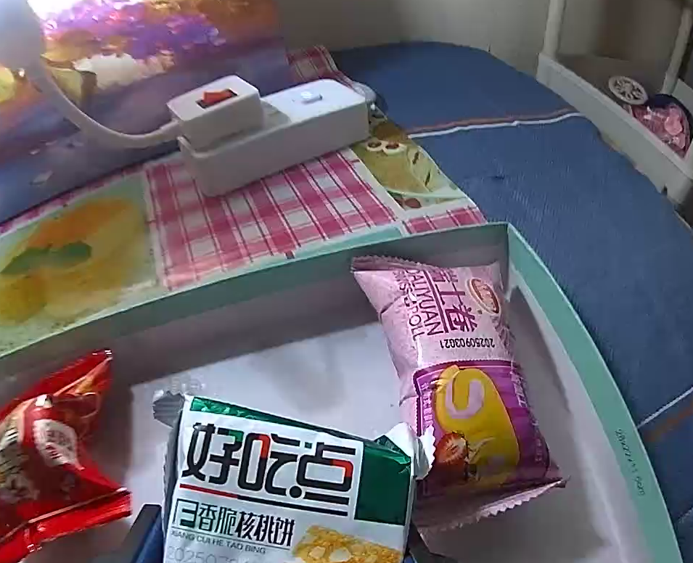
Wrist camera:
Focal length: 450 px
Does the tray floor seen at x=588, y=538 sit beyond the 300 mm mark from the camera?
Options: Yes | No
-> No
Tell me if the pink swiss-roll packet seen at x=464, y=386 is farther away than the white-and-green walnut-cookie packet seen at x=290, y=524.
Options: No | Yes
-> Yes
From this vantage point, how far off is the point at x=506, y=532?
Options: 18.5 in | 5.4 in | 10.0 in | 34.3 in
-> 5.4 in
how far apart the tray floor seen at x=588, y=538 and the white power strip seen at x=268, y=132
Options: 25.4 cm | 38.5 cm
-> 25.4 cm
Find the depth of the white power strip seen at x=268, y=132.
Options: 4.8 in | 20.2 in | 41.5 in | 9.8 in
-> 9.8 in
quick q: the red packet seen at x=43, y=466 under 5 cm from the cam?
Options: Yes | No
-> No
